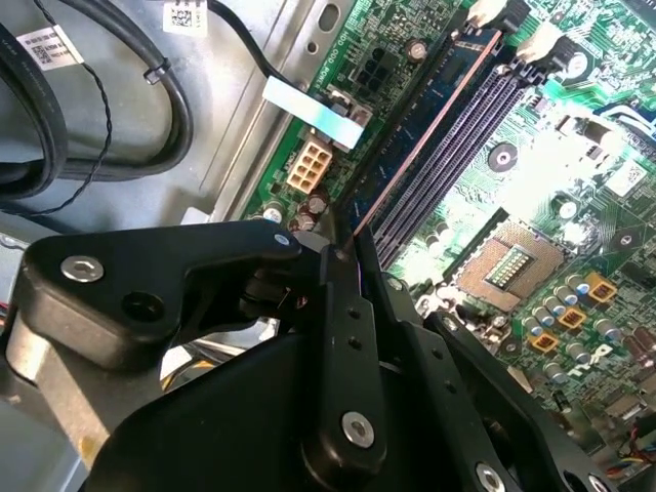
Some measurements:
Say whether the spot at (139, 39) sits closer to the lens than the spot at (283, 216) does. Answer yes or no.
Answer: yes
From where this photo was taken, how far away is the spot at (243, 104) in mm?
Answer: 164 mm
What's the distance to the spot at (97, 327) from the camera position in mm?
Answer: 62 mm
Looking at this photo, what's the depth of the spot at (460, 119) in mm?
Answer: 149 mm
